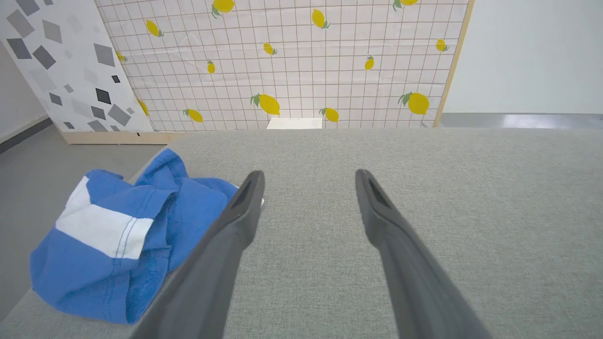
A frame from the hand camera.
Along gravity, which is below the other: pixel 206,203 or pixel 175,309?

Pixel 206,203.

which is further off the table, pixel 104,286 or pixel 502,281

Pixel 104,286.

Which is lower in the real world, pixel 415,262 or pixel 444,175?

Pixel 444,175.

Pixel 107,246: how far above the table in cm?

5.7 cm.

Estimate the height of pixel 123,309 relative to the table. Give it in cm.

1.7 cm.

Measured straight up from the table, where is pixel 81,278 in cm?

4.1 cm.

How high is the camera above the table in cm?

22.0 cm.

